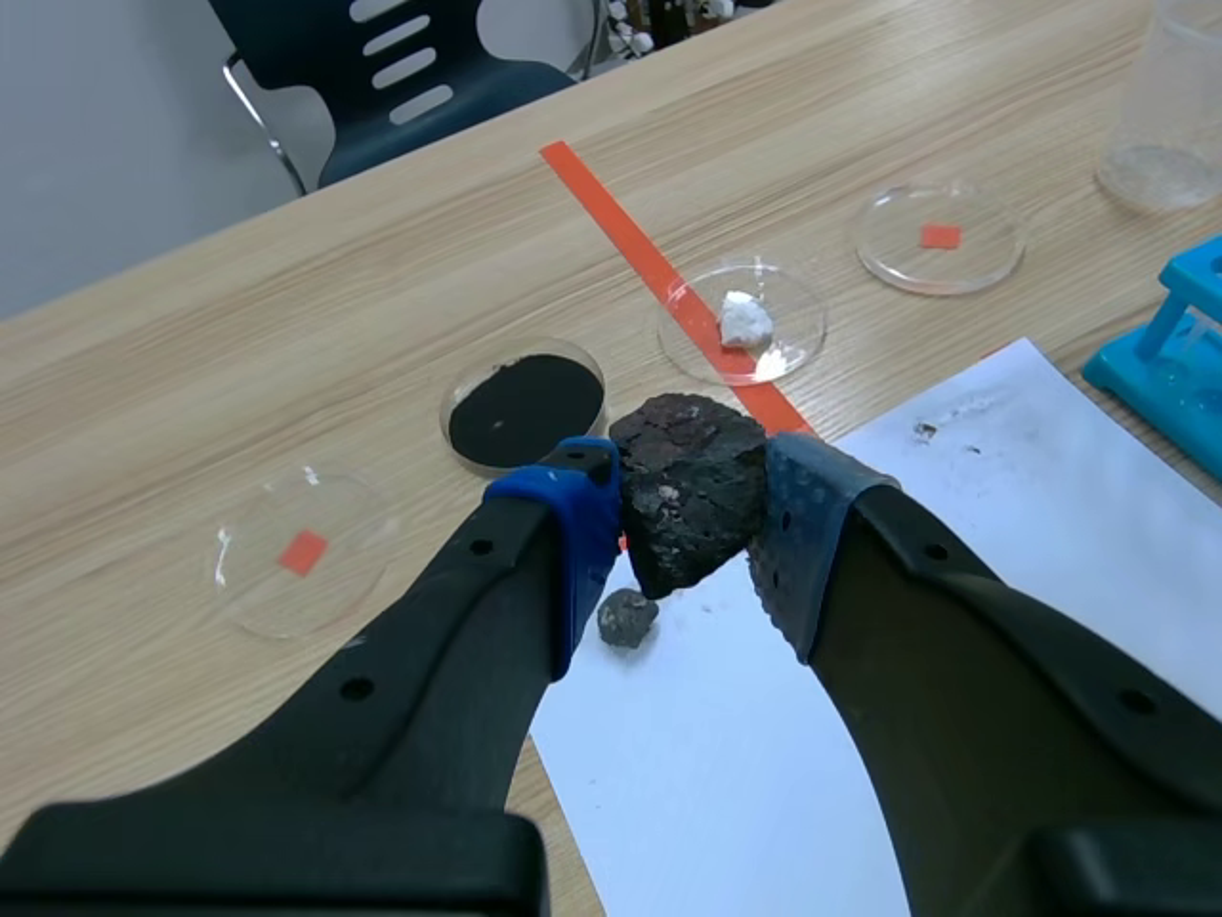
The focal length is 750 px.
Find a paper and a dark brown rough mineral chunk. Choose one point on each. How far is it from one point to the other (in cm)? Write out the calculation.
Paper: at (701, 763), depth: about 28.3 cm
Dark brown rough mineral chunk: at (694, 488), depth: about 12.6 cm
Gap in the image plane: about 10.9 cm
Depth gap = 28.3 - 12.6 = 15.7 cm
Straight-line distance = sqrt(gap in the image plane^2 + depth gap^2) = sqrt(10.9^2 + 15.7^2) = 19.1 cm
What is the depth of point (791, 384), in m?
0.381
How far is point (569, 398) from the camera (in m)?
0.392
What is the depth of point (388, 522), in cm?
36.7
